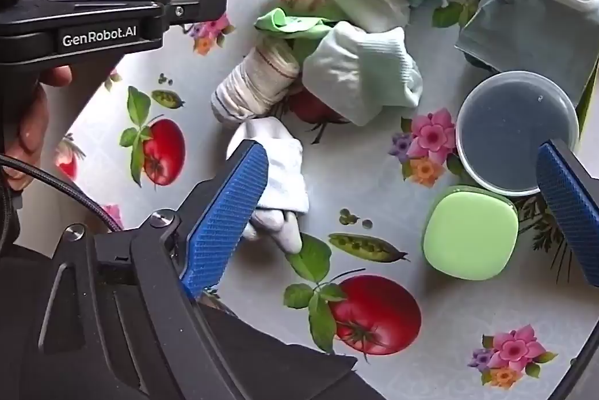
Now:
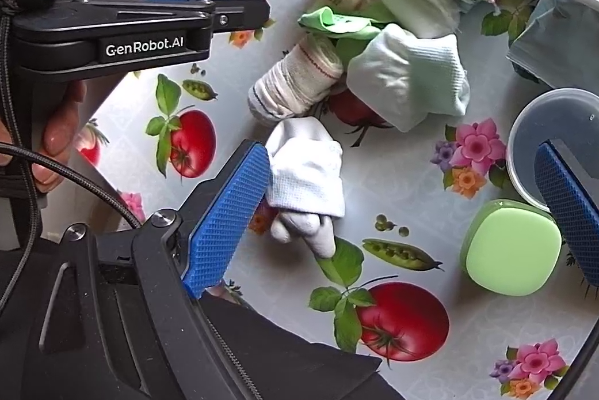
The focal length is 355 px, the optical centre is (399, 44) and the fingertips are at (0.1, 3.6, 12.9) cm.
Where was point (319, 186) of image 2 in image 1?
[281, 182]
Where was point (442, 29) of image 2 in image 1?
[391, 23]
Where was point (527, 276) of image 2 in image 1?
[488, 260]
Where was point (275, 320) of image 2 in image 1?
[251, 321]
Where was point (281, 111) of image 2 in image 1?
[242, 112]
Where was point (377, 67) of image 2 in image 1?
[328, 63]
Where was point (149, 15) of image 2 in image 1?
[103, 6]
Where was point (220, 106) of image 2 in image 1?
[187, 113]
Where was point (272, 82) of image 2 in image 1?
[232, 84]
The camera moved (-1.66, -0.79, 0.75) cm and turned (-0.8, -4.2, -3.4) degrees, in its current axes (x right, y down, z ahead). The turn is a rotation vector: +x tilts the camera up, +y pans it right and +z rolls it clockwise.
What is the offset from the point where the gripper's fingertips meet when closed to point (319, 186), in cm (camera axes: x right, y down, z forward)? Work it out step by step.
Match in image 1: (281, 182)
Lens distortion: too large to triangulate
Estimated depth ≈ 21.8 cm
Right of the camera ≈ -5.3 cm
Down from the camera ≈ 9.4 cm
From the fingertips = (right, down, depth) − fingertips = (-5.3, 9.4, 21.8) − (0.1, 3.6, 12.9) = (-5.4, 5.8, 8.9) cm
If I closed now, would that point be between the fingertips? no
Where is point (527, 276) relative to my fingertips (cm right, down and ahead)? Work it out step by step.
Match in image 1: (488, 260)
Lens distortion: too large to triangulate
Estimated depth ≈ 14.7 cm
Right of the camera ≈ 6.7 cm
Down from the camera ≈ 12.1 cm
From the fingertips = (right, down, depth) − fingertips = (6.7, 12.1, 14.7) − (0.1, 3.6, 12.9) = (6.6, 8.5, 1.8) cm
If I closed now, would that point be between the fingertips? no
